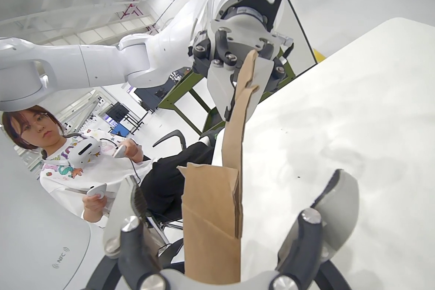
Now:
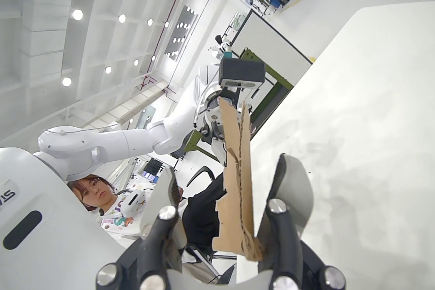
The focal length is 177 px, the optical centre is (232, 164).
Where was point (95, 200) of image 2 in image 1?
[38, 139]
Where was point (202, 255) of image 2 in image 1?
[155, 222]
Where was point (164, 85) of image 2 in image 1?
[150, 21]
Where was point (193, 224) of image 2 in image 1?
[154, 193]
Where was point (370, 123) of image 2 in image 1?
[380, 149]
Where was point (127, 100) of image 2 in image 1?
[102, 27]
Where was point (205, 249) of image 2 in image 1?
[159, 217]
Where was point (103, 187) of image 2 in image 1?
[50, 125]
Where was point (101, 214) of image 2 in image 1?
[44, 157]
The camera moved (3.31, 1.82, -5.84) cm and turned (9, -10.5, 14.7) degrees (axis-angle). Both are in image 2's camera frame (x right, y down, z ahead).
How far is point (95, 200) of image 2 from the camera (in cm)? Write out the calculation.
Same point in image 1: (38, 139)
Lens distortion: too large to triangulate
Estimated depth ≈ 81.2 cm
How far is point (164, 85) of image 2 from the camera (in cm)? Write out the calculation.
Same point in image 1: (150, 21)
Lens distortion: too large to triangulate
Estimated depth ≈ 547.3 cm
